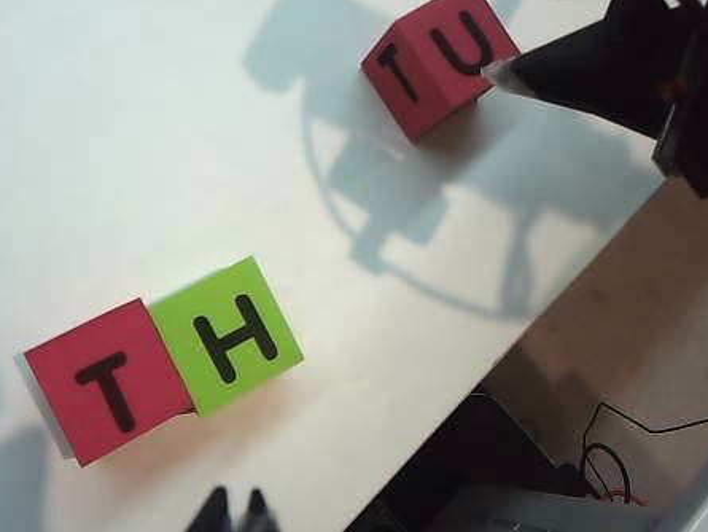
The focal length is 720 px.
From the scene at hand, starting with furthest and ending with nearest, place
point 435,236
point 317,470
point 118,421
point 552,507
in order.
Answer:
point 552,507 > point 435,236 > point 317,470 > point 118,421

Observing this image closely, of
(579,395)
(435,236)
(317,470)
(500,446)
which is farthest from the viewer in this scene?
(579,395)

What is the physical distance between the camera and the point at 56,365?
11.27 inches

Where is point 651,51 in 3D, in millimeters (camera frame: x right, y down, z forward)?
(94, -68, 234)

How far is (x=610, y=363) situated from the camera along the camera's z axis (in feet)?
4.25

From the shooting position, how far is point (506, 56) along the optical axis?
362mm

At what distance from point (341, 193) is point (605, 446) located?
1.02m

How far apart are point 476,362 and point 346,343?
7.2cm

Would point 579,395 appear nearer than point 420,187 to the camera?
No

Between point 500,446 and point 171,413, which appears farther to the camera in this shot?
point 500,446

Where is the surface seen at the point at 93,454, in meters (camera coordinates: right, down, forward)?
(-0.104, 0.075, 0.285)

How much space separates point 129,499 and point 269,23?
0.25 metres

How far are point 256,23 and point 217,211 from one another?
10.7 centimetres

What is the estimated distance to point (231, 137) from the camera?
37.1cm

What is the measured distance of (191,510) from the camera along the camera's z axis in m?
0.34

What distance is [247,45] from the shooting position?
1.249ft

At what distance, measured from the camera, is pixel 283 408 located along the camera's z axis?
1.174ft

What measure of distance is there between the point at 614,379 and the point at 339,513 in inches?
41.04

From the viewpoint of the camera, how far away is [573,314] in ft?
4.24

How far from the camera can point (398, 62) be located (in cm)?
36.6

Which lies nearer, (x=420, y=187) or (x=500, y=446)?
(x=420, y=187)

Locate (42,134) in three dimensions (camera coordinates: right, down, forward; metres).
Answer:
(-0.154, -0.065, 0.345)

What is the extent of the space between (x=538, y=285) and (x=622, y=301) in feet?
3.25
